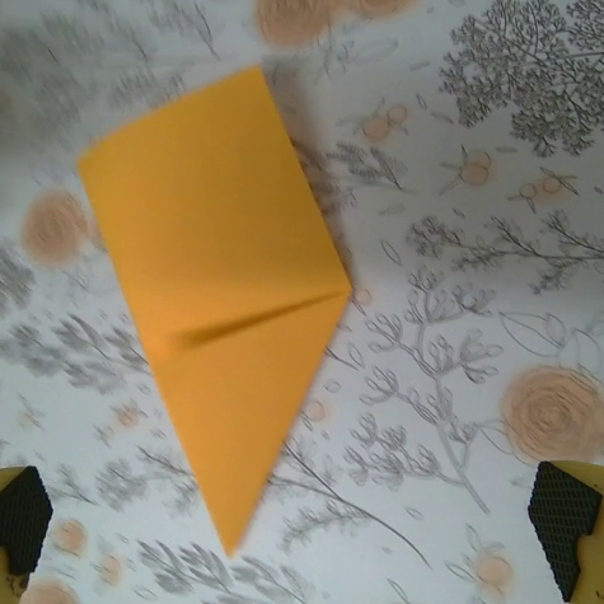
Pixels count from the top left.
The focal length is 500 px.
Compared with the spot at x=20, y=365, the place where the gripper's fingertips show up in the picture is lower.
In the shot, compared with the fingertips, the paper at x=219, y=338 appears higher.
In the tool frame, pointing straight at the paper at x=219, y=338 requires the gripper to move down.
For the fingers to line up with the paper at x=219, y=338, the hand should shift 28 mm left.
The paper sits 213 mm from the camera.
